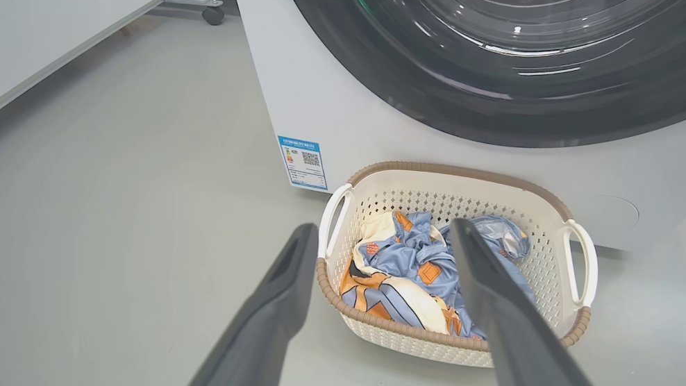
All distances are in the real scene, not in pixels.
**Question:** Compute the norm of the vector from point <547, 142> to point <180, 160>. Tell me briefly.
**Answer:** About 0.639 m, straight-line.

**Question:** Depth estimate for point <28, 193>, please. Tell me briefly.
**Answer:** Approximately 0.668 m.

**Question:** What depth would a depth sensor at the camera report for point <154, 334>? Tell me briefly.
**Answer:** Roughly 0.489 m from the viewpoint.

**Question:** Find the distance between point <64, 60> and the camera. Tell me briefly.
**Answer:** Around 0.843 m.

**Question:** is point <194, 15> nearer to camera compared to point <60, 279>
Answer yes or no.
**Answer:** no

